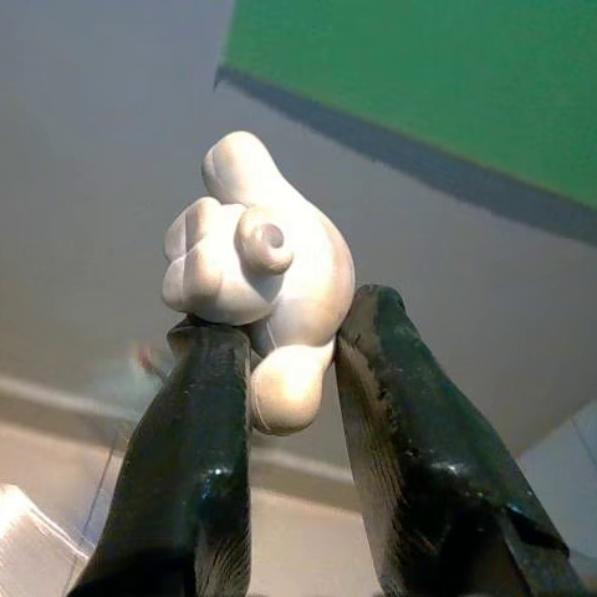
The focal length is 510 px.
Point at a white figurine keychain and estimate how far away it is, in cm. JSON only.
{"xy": [259, 261], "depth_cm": 8.1}
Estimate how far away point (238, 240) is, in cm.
8.3
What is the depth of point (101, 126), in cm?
48.6
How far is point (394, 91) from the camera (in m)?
0.421
